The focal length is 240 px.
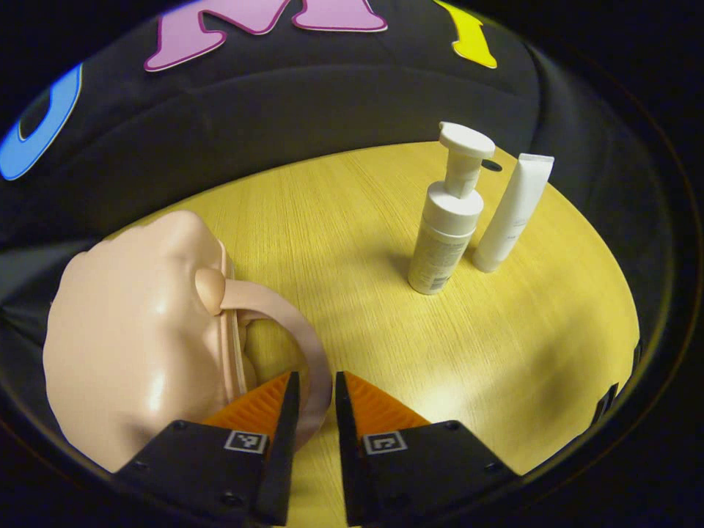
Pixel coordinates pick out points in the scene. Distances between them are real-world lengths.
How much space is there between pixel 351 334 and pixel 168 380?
0.187 m

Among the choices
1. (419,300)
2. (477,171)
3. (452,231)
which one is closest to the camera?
(477,171)

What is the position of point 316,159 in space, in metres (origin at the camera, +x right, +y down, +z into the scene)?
(-0.068, -0.247, 0.446)

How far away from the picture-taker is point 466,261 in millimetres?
290

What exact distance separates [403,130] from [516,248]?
358 millimetres

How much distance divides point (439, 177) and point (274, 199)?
0.304 metres

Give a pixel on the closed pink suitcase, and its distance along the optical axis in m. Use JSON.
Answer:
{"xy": [136, 337], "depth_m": 0.091}

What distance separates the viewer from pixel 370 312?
0.847 feet

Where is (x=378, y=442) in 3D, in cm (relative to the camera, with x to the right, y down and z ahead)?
(1.2, 7.1, 6.1)

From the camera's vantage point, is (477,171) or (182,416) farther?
(477,171)

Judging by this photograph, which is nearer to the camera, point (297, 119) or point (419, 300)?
point (419, 300)

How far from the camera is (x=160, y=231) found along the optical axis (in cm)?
14.3

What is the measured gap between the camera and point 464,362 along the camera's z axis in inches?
8.46

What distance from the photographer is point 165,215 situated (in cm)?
15.4

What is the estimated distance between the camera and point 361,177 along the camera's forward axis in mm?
400

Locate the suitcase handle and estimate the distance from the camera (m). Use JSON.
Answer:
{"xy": [290, 323], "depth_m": 0.155}

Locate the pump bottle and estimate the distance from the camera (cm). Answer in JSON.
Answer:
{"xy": [448, 220], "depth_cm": 17.4}

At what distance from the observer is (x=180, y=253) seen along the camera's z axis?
136mm

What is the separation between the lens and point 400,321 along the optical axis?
250mm

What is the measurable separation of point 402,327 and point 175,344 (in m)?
0.213
